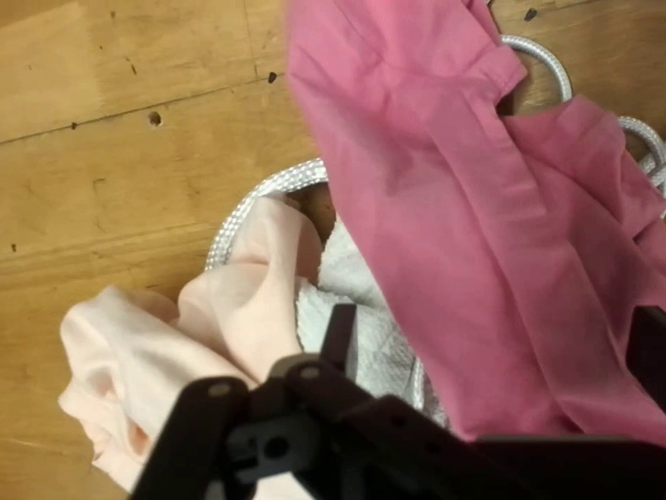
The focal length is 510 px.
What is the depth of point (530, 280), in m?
0.184
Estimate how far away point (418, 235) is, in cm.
19.7
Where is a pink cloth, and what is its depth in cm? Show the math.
Pixel: (481, 222)
Edge pixels: (379, 284), (626, 151)
Size in pixels = √((626 − 379)² + (284 − 151)²) = 281 px
Real size ≈ 11.5 cm
Depth = focal length × real size ÷ size in pixels = 510 × 11.5 ÷ 281 = 20.9 cm
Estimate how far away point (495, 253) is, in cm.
18.8
